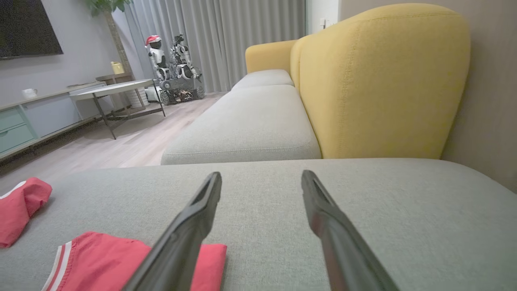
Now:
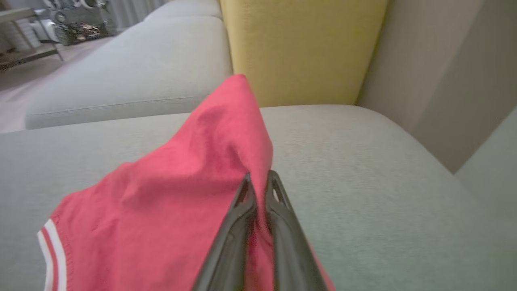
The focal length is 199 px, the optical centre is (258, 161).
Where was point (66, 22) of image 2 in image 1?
[169, 89]
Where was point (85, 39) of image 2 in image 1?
[180, 100]
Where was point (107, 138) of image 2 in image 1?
[244, 175]
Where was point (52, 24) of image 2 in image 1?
[160, 89]
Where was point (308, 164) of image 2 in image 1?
[417, 206]
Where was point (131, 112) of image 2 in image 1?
[240, 158]
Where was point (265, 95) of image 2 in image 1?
[353, 149]
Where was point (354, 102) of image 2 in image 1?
[440, 157]
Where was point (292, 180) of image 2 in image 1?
[405, 217]
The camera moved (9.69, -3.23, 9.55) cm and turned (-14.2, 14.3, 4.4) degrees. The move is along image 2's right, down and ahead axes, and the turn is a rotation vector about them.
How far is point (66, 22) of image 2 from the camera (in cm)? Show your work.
Same point in image 1: (169, 89)
Lens distortion: too large to triangulate
Estimated depth ≈ 227.7 cm
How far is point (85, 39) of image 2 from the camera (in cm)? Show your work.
Same point in image 1: (180, 100)
Lens distortion: too large to triangulate
Estimated depth ≈ 240.3 cm
